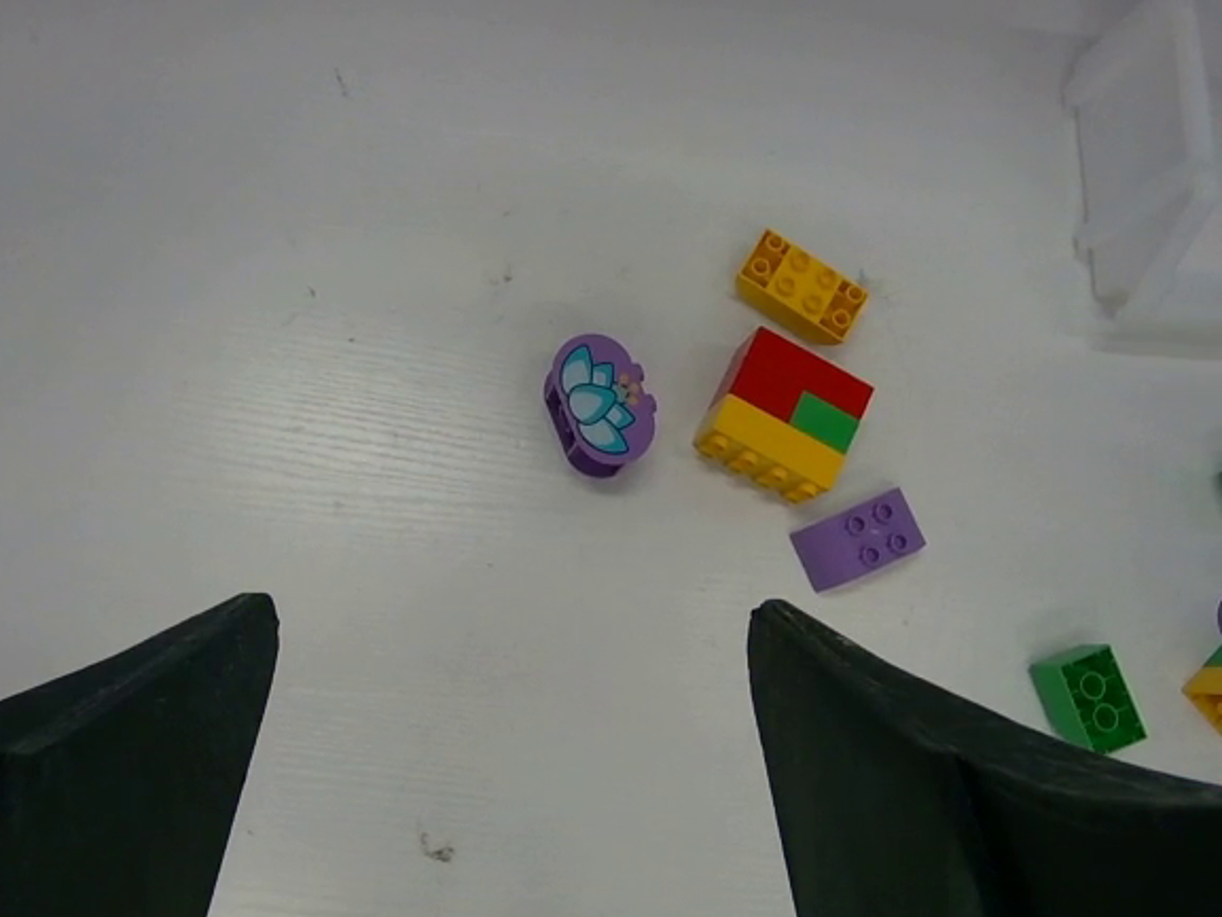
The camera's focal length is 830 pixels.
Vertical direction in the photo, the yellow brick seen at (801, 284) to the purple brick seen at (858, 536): down.
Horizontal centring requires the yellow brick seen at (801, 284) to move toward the left.
